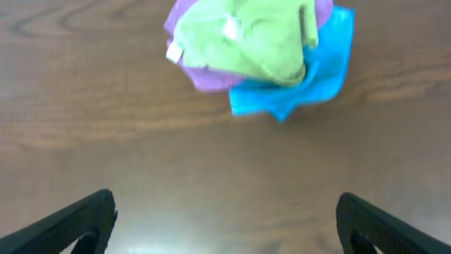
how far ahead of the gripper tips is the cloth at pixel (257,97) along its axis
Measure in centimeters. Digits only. 26.9
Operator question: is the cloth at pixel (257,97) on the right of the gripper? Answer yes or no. yes
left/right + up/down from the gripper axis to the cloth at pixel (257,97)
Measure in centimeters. 5.1 to the right / 3.6 down
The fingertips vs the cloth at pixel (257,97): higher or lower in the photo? lower
